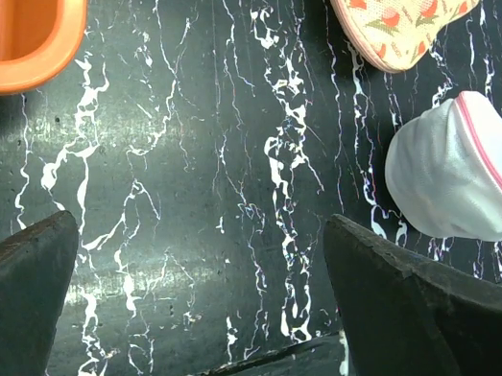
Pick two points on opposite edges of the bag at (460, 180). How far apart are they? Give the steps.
Real size ~ 15.2 cm
Edge pixels: (424, 112), (494, 241)
Size in the image = sqrt((494 - 424)**2 + (241 - 112)**2) = 147 px
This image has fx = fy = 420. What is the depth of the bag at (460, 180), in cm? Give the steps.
Depth = focal length * real size / size in the image = 420 * 15.2 / 147 = 43.4 cm
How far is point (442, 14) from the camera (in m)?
0.501
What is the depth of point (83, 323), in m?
0.329
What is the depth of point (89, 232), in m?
0.335
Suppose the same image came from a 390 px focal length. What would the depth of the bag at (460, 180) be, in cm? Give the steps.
Depth = focal length * real size / size in the image = 390 * 15.2 / 147 = 40.3 cm
